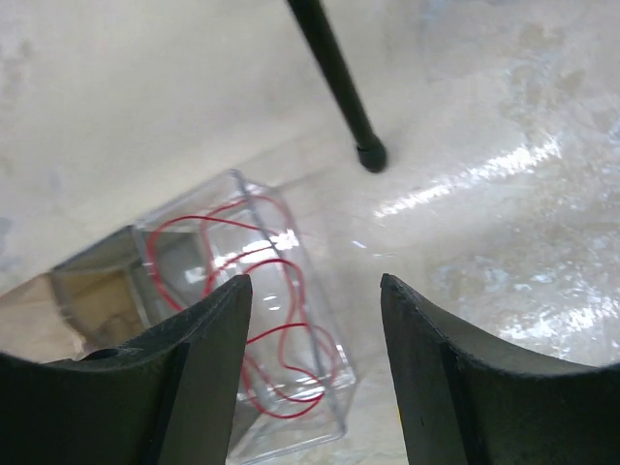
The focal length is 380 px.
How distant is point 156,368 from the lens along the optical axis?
6.4 centimetres

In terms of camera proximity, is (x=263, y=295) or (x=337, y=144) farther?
(x=263, y=295)

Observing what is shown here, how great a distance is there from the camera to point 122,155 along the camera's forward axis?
321 millimetres

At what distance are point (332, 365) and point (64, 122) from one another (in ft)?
1.03

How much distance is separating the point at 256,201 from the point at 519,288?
187mm

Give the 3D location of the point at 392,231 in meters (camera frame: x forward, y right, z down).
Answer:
(0.255, 0.050, -0.005)

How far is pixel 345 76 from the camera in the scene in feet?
0.60

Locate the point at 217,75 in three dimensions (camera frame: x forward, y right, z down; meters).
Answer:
(0.291, -0.077, -0.125)

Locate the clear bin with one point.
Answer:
(320, 291)

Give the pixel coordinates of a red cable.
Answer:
(281, 339)

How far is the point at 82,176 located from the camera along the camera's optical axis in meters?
0.33

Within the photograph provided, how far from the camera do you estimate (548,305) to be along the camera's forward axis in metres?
0.23

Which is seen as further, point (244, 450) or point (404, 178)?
point (244, 450)

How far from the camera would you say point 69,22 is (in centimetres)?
33.4

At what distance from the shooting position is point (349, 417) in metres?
0.27

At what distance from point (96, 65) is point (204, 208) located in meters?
0.17

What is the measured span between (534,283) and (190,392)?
0.720ft

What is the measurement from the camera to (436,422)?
3.12 inches

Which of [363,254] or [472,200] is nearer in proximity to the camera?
[472,200]
